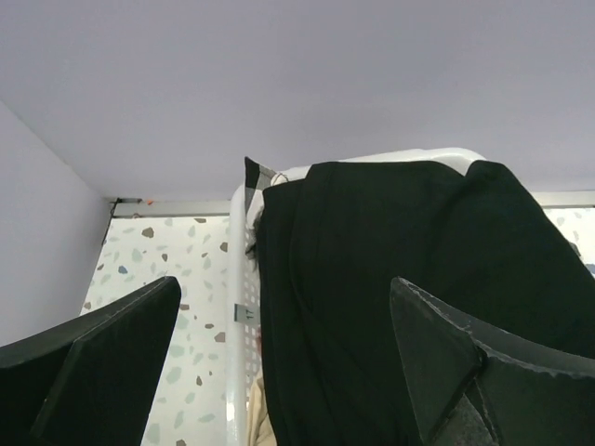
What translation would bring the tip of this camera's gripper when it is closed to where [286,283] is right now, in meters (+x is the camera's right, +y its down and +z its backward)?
(-0.004, 0.019, -0.122)

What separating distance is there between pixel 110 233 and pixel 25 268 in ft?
0.358

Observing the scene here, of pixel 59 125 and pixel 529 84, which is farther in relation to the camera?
pixel 59 125

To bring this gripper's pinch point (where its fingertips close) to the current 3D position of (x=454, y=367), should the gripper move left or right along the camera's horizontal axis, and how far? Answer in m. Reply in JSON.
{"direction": "right", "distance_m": 0.045}

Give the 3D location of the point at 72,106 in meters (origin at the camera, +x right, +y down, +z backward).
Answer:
(-0.250, -0.129, -0.388)

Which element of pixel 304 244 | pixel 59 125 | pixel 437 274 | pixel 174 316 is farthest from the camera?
pixel 59 125

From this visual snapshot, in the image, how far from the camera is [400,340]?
5.25 inches

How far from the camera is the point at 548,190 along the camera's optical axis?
0.467 m

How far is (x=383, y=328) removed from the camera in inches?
9.73

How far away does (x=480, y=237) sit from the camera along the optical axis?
26.3 cm

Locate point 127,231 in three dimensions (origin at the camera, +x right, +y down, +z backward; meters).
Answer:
(-0.241, 0.008, -0.496)

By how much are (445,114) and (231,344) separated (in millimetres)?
307

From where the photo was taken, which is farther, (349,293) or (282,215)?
(282,215)

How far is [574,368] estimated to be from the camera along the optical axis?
62mm

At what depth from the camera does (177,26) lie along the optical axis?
30.4 centimetres

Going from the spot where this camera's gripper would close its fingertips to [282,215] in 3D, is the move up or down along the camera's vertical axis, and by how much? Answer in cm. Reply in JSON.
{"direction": "up", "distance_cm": 3.3}

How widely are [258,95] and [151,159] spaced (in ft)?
0.599

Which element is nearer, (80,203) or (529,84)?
(529,84)

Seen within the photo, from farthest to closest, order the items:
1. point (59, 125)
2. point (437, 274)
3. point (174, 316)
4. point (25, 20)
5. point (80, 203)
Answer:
1. point (80, 203)
2. point (59, 125)
3. point (25, 20)
4. point (437, 274)
5. point (174, 316)

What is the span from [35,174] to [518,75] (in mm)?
530

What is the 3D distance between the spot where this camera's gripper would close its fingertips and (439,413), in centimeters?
7.3

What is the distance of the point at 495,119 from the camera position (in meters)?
0.376

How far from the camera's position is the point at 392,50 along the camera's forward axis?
31.5 cm

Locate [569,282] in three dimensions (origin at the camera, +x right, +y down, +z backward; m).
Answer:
(0.181, 0.039, -0.244)

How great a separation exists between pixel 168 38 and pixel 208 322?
0.971ft

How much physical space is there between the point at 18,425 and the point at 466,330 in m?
0.095

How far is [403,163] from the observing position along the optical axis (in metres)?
0.311
